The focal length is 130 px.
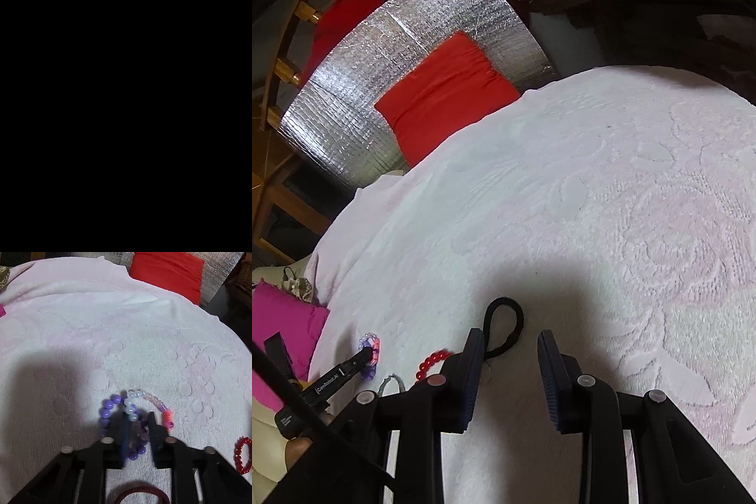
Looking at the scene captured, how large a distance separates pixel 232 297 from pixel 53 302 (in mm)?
1087

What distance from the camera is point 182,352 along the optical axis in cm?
18.5

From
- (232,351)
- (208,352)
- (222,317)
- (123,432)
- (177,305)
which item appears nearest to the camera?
(123,432)

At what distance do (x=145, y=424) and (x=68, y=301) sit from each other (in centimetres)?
26.4

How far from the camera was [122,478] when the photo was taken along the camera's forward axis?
0.086 metres

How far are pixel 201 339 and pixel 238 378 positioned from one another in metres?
0.121

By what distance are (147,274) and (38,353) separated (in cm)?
56.3

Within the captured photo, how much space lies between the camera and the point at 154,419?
103mm

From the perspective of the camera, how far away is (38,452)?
0.077 meters

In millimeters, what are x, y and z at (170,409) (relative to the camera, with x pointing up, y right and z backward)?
(-33, 47, -130)

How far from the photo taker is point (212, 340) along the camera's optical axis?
258mm

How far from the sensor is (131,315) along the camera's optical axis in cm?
21.7

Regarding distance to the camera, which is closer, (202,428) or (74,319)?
(202,428)

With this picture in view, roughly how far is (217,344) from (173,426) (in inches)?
10.29

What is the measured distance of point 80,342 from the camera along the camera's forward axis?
15.1cm

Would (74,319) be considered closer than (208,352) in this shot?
Yes

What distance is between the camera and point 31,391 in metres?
0.103

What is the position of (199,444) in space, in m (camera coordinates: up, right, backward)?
(-0.073, 0.080, -0.112)

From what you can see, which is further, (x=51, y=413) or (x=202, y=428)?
(x=202, y=428)

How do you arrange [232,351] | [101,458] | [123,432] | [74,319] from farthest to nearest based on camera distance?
[232,351], [74,319], [123,432], [101,458]

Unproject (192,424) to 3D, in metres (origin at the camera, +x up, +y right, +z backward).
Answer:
(-0.051, 0.073, -0.124)

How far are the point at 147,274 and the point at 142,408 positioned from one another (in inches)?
22.99

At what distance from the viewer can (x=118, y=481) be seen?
83 mm
